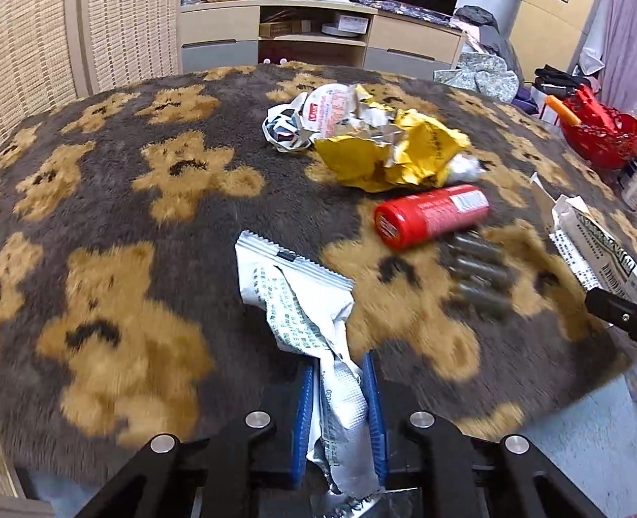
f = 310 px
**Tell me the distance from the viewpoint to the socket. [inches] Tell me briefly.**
I'd need a view that shows the socket, and this one doesn't.

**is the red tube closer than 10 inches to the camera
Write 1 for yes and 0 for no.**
1

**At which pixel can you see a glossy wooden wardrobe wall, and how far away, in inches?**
I can't find the glossy wooden wardrobe wall in this picture.

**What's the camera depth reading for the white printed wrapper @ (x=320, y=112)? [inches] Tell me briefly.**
The white printed wrapper @ (x=320, y=112) is at a depth of 10.1 inches.

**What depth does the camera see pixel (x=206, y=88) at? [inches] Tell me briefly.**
The depth of pixel (x=206, y=88) is 14.5 inches.

